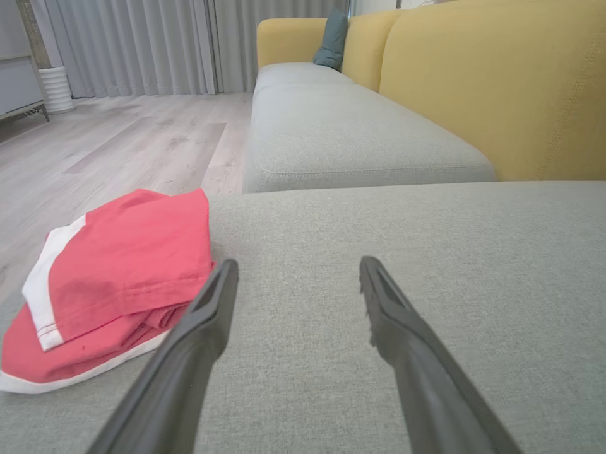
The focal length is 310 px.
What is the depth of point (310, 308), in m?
0.262
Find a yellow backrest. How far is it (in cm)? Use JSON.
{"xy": [557, 79], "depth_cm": 57.0}
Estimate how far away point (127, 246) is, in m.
0.263
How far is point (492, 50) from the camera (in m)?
0.736
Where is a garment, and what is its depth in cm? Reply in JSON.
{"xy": [116, 279], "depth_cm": 23.2}
